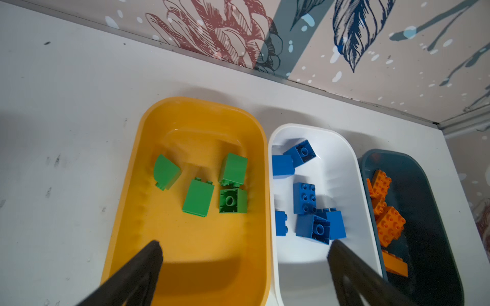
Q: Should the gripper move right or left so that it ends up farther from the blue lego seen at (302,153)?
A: left
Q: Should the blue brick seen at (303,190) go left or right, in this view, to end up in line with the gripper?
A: left
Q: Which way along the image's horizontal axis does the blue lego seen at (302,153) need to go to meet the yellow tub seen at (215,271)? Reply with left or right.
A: left
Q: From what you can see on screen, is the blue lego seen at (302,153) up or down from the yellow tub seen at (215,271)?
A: up
